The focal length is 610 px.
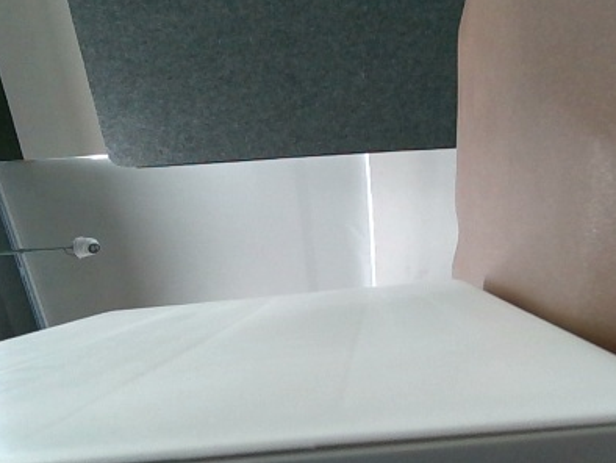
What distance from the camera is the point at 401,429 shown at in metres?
0.106

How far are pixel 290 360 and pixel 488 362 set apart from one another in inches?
2.56

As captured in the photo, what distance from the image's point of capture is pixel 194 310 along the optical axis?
400 mm

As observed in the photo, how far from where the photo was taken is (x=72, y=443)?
0.410 ft

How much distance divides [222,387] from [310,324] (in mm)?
121

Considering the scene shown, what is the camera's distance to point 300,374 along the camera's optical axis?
0.167 metres

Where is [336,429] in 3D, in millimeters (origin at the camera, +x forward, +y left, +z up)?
(111, -5, -37)

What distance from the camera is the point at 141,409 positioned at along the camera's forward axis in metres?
0.148

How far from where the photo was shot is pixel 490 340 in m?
0.191

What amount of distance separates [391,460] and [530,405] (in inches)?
1.19

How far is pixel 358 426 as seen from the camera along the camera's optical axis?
11.1cm

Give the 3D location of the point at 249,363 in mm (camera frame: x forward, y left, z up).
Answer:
(193, 18, -42)

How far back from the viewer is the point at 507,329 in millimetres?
209

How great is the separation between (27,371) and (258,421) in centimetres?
13.4

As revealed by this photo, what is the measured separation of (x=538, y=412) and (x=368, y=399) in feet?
0.124

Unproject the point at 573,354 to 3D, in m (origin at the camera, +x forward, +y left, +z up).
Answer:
(0.155, -0.072, -0.033)

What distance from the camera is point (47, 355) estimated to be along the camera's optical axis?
0.260 meters
